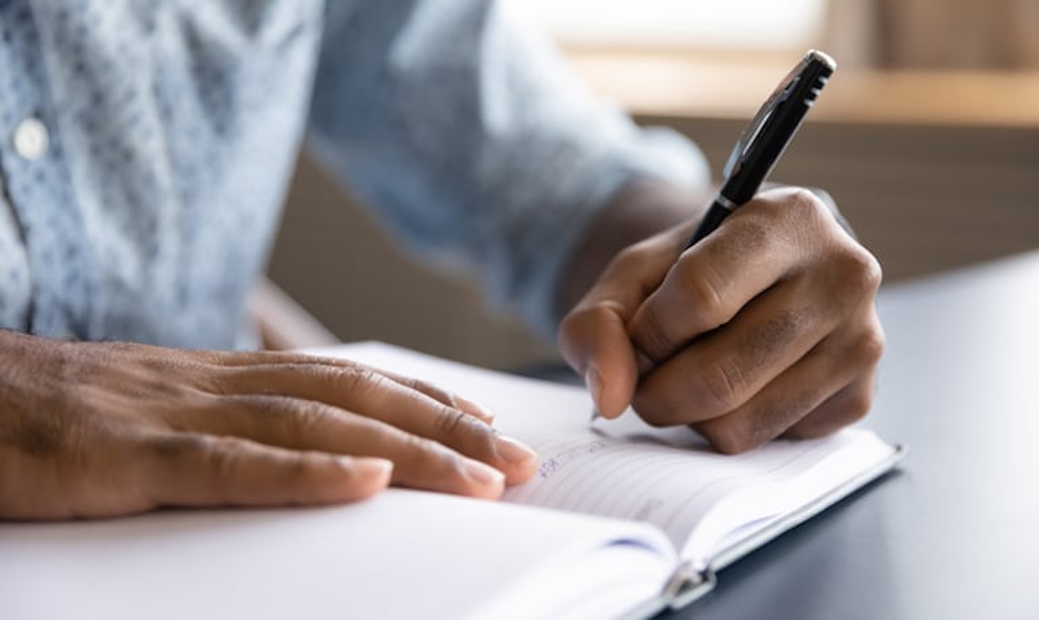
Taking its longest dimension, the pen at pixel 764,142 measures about 5.1 in.
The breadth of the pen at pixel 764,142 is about 0.5 in.
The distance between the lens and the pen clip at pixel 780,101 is 22.4 in.
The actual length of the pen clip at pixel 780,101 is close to 1.8 in.
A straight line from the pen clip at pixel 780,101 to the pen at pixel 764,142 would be 0.5 in long.
